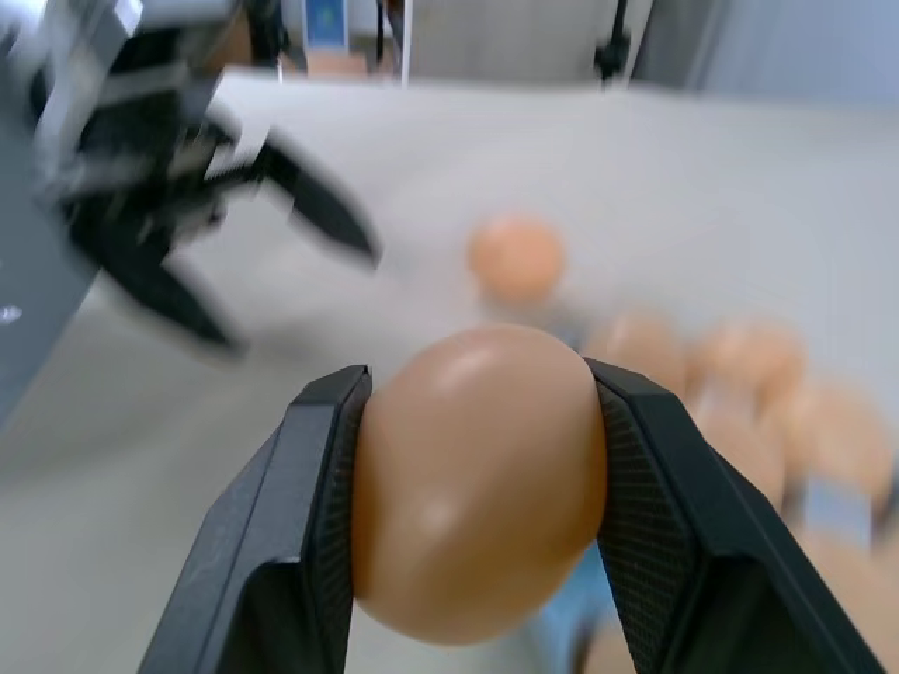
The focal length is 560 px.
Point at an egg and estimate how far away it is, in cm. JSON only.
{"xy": [479, 480], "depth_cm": 7.3}
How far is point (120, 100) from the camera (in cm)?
18.2
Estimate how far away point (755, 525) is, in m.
0.060
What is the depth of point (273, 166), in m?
0.240
